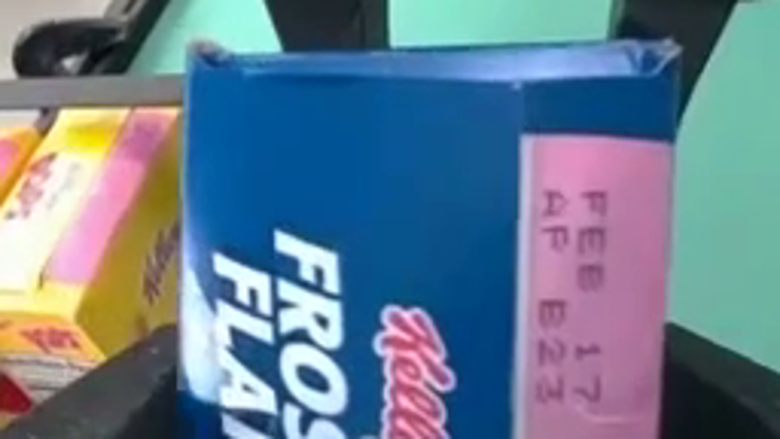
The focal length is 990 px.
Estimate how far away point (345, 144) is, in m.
0.081
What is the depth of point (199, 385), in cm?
8.9
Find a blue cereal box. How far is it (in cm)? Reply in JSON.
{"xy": [428, 211], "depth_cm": 7.9}
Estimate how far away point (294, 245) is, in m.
0.084
